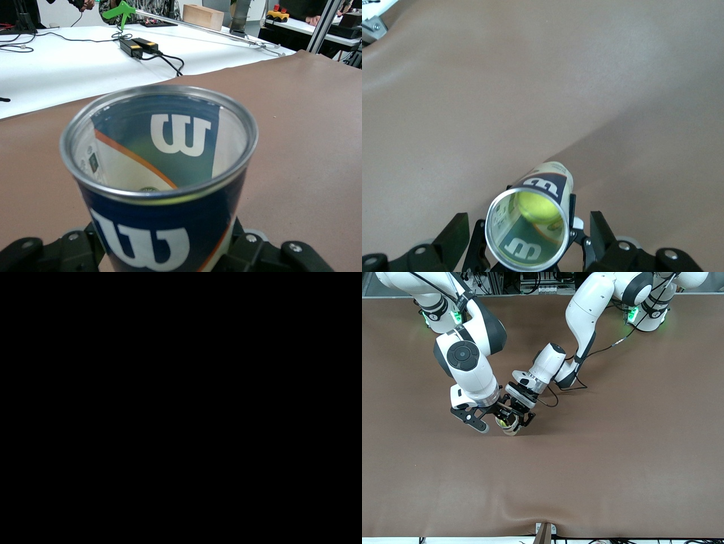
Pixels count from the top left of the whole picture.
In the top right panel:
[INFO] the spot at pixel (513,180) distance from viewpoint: 398 millimetres
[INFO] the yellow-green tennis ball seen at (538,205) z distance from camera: 202 millimetres
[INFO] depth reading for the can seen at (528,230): 198 millimetres
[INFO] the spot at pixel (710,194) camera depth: 381 millimetres
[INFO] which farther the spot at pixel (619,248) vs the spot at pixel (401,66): the spot at pixel (401,66)
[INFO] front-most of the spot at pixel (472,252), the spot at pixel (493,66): the spot at pixel (472,252)
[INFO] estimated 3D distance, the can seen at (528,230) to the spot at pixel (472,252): 50 millimetres
